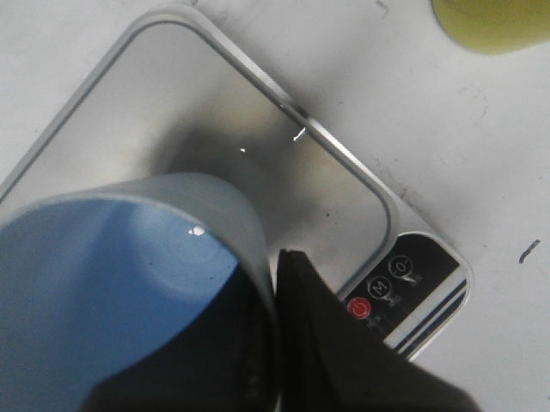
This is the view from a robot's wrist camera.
Point (367, 75) has a depth from the camera of 8.2 inches.
Straight-line distance, point (375, 139) to point (32, 182): 6.3 inches.
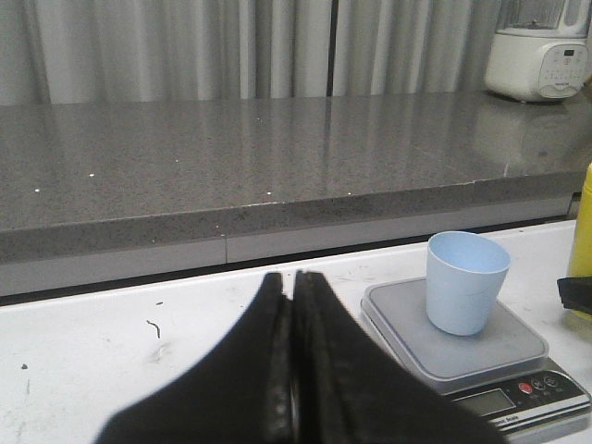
Point (133, 356) has a depth from the camera of 18.4 inches.
Straight-line distance, point (133, 356) to point (203, 308): 3.8 inches.
